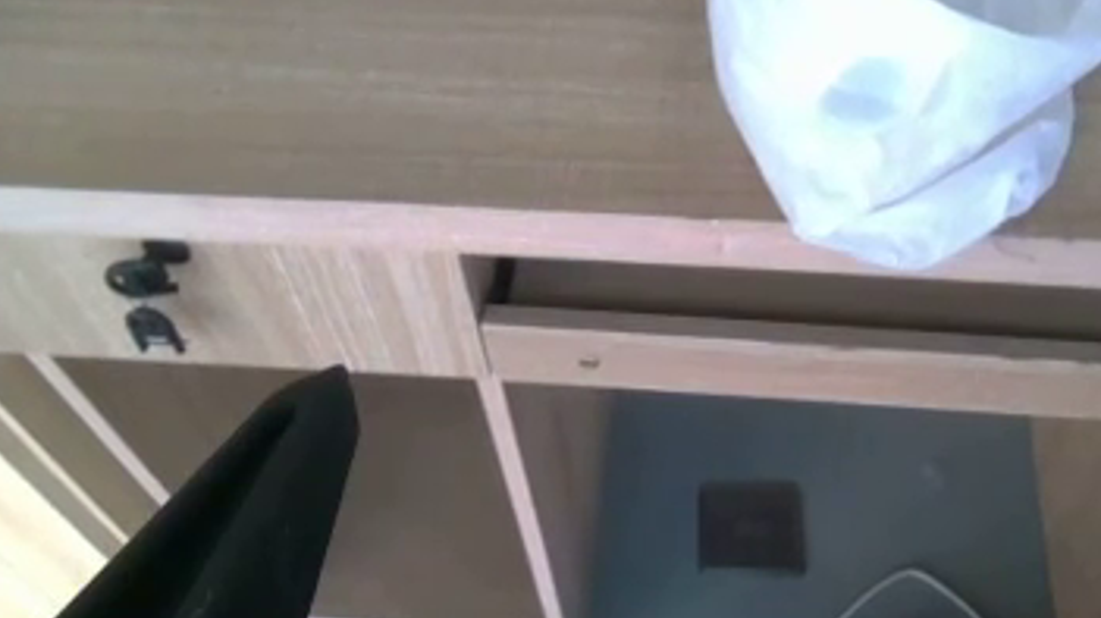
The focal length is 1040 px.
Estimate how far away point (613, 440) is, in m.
1.226
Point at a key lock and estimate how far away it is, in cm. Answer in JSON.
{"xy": [136, 277], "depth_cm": 49.5}
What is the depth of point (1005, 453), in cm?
120.9
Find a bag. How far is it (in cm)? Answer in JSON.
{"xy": [895, 26], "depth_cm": 34.8}
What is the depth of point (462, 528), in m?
1.035
